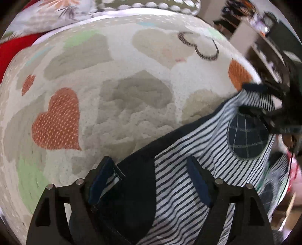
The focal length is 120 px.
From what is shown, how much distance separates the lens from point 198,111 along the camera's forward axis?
0.141 meters

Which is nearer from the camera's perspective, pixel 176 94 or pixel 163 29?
pixel 176 94

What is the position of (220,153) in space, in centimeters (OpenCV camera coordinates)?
(9.0, 3.4, 12.5)

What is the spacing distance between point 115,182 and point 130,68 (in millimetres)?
144

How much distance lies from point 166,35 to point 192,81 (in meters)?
0.131

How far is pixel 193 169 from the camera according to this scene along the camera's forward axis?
91mm

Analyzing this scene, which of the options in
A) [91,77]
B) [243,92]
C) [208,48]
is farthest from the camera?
[208,48]

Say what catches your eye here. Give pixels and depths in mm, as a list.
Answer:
- heart-patterned quilt [131,105]: 131 mm
- pants [198,150]: 119 mm

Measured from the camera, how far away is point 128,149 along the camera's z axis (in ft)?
0.379

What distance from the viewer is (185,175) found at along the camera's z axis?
0.357 ft

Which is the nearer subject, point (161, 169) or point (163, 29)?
point (161, 169)

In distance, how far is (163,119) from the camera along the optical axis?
13.1 cm

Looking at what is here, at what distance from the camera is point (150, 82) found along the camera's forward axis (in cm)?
14.4

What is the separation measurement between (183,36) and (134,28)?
4.29 inches

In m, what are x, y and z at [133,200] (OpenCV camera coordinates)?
(-0.016, 0.072, 0.096)

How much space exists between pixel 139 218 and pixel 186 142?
0.096m

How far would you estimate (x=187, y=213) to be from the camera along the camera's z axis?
3.66 inches

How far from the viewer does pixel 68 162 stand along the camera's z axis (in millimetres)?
101
